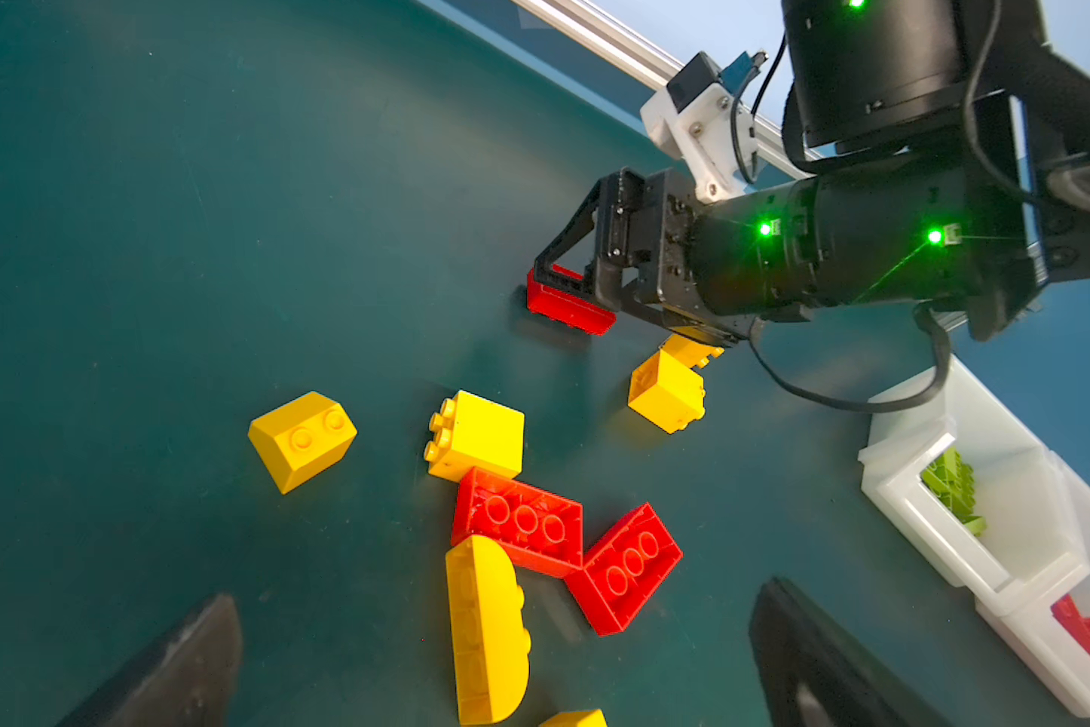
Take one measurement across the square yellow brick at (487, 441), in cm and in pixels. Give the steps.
True span ≈ 4.7 cm
Edges: (430, 430), (522, 448)
Span in pixels = √((522 − 430)² + (448 − 430)²) = 94 px
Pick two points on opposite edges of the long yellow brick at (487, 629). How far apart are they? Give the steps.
True span ≈ 3.2 cm
Edges: (450, 633), (523, 626)
Span in pixels = √((523 − 450)² + (633 − 626)²) = 73 px
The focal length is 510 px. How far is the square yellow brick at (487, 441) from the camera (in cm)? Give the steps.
Depth = focal length × true span / span in pixels = 510 × 4.7 / 94 = 25.5 cm
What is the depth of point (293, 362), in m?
0.255
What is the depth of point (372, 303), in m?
0.296
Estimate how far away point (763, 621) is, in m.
0.087
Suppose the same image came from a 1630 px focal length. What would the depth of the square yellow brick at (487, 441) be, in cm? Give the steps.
Depth = focal length × true span / span in pixels = 1630 × 4.7 / 94 = 81.5 cm
